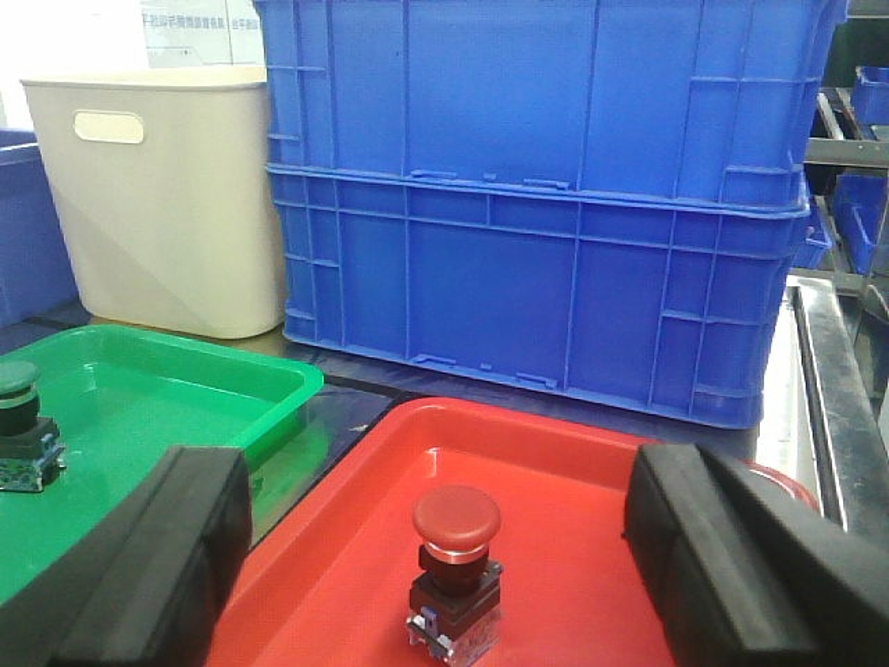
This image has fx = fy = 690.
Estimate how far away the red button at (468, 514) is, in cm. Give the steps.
Actual size ≈ 3.5 cm
Edge pixels: (425, 542), (492, 499)
Size in pixels = √((492 − 425)² + (542 − 499)²) = 80 px
Depth = focal length × actual size ÷ size in pixels = 690 × 3.5 ÷ 80 = 30.2 cm
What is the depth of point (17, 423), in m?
0.419
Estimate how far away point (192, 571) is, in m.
0.084
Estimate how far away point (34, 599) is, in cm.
7.7
